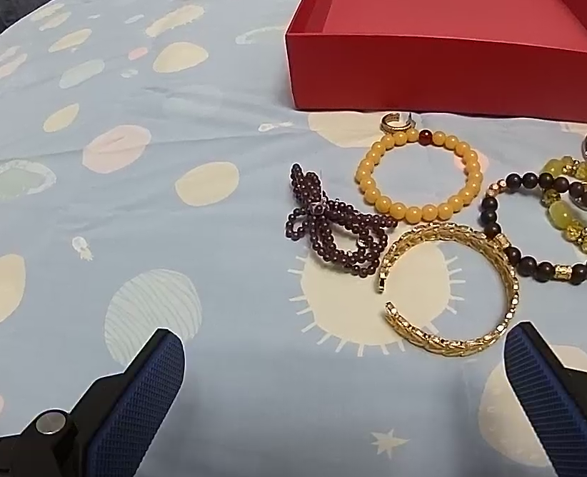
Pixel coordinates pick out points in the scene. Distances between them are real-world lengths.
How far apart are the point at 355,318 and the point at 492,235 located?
7.1 centimetres

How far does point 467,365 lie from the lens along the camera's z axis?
14.8cm

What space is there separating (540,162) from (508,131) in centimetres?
2.9

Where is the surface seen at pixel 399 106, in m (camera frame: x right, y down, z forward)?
(0.060, -0.076, 0.240)

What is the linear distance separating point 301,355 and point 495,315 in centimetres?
7.7

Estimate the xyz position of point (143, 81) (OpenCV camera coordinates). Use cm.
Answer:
(-11.8, -11.8, 31.0)

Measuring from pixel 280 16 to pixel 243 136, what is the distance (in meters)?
0.17

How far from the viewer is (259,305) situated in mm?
178

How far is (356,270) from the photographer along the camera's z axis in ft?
0.59

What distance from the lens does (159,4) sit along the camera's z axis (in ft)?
1.40

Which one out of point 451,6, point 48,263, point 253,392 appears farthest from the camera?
point 451,6

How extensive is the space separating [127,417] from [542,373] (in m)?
0.09

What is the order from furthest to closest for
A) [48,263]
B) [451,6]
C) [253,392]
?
[451,6] → [48,263] → [253,392]

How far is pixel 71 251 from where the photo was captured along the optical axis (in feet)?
0.69

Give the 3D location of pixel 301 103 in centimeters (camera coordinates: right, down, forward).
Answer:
(0.4, -7.9, 25.0)

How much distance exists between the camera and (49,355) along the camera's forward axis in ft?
0.57

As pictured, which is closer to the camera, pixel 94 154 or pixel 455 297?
pixel 455 297

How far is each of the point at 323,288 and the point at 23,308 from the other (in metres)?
0.15

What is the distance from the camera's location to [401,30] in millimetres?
309

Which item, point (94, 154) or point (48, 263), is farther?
point (94, 154)

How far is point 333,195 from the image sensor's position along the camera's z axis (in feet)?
0.69

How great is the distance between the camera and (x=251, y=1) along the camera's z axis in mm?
387

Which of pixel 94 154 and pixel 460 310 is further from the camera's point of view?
pixel 94 154
